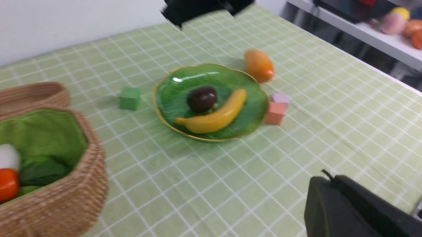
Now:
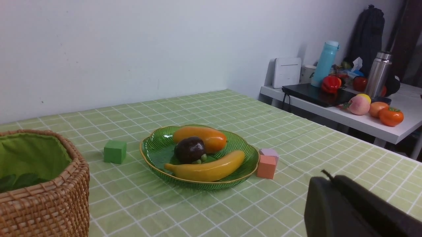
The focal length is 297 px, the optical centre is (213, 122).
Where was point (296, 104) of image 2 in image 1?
[324, 18]
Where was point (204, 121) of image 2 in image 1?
[219, 50]
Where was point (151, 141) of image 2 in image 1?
[164, 87]
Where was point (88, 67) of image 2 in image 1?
out of view
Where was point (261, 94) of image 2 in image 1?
[287, 3]
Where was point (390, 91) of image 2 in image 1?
out of view
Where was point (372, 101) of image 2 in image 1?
[410, 18]
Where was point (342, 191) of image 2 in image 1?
on the gripper
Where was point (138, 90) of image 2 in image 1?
[149, 12]
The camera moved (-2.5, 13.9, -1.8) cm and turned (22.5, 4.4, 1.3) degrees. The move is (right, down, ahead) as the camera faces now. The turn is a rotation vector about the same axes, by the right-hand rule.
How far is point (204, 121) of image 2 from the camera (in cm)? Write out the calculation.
Match in image 1: (219, 50)
Lens distortion: small
Corrected for the turn = (219, 50) rotated by (-22.5, -4.4, -1.3) degrees = (196, 169)
Parallax in y = 169 - 121 = 48 px
Pixels from centre = 169 - 122 = 47 px
Depth = (focal length * move down - pixels from centre * move ahead) / parallax = (297 * 13.9 - 47 * (-1.8)) / 48 = (4128.3 - (-84.6)) / 48 = 4212.9 / 48 = 87.8 cm
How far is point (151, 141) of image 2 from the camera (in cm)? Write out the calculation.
Match in image 1: (164, 87)
Lens distortion: small
Corrected for the turn = (164, 87) rotated by (-22.5, -4.4, -1.3) degrees = (138, 208)
Parallax in y = 208 - 141 = 67 px
Pixels from centre = 208 - 122 = 86 px
Depth = (focal length * move down - pixels from centre * move ahead) / parallax = (297 * 13.9 - 86 * (-1.8)) / 67 = (4128.3 - (-154.8)) / 67 = 4283.1 / 67 = 63.9 cm
